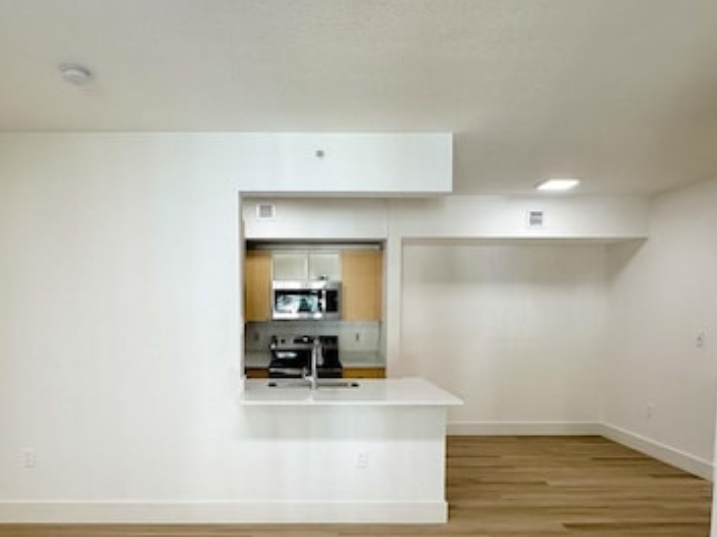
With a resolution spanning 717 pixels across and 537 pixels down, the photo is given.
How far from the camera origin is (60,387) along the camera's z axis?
10.4 feet

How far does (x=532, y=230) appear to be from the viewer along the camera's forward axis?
565 cm

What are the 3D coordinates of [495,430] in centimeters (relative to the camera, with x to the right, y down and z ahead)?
(159, 196, 610)

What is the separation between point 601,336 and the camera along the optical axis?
6304 mm

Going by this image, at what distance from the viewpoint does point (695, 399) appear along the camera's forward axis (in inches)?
189

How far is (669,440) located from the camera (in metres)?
5.06

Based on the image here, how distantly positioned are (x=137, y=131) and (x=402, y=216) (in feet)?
9.42

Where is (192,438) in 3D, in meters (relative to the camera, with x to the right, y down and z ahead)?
(-1.13, 1.15, 3.24)

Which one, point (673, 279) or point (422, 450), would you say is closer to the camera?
point (422, 450)

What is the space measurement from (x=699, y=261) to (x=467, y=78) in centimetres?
343

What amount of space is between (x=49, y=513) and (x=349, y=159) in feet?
10.1

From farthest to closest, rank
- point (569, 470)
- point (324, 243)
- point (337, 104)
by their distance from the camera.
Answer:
point (324, 243), point (569, 470), point (337, 104)

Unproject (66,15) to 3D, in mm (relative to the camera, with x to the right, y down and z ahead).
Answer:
(-1125, -938, 2053)

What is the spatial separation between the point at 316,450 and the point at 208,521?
2.87ft

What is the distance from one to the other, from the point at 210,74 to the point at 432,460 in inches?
105

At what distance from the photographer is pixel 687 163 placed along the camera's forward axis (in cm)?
451

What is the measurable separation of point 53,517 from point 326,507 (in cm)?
185

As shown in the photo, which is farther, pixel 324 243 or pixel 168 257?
pixel 324 243

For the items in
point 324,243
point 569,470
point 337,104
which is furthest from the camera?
point 324,243

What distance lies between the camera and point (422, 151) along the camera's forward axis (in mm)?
3523

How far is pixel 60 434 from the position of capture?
3126mm

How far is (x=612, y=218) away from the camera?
5.71 metres
